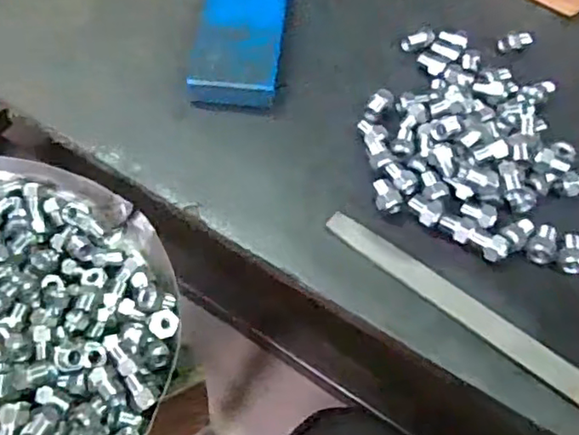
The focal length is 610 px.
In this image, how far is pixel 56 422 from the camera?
44.1cm

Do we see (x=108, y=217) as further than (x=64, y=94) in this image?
No

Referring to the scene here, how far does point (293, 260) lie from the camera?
1.756 feet

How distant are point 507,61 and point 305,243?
311 millimetres

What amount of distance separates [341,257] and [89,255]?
0.228m

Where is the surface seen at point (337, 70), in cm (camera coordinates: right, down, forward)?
(4.9, -15.5, 65.0)

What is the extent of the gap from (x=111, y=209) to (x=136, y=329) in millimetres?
132

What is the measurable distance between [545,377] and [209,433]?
668 millimetres

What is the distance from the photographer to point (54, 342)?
484 millimetres

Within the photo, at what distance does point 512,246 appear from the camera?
0.528 meters

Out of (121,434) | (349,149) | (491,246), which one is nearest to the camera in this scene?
(121,434)

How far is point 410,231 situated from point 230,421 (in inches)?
24.56

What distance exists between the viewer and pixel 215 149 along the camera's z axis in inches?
23.70

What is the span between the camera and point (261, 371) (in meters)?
1.075

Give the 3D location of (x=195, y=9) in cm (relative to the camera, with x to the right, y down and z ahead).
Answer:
(-10.2, -22.5, 65.7)

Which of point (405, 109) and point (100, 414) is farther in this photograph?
point (405, 109)

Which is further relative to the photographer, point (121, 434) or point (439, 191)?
point (439, 191)

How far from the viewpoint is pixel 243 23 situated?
652mm

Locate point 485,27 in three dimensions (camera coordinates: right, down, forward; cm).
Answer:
(21.3, -20.9, 69.5)

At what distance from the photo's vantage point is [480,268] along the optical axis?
526 millimetres

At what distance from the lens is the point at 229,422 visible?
3.373ft

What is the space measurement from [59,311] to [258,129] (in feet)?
0.844

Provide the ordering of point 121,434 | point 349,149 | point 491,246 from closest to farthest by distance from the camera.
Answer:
1. point 121,434
2. point 491,246
3. point 349,149
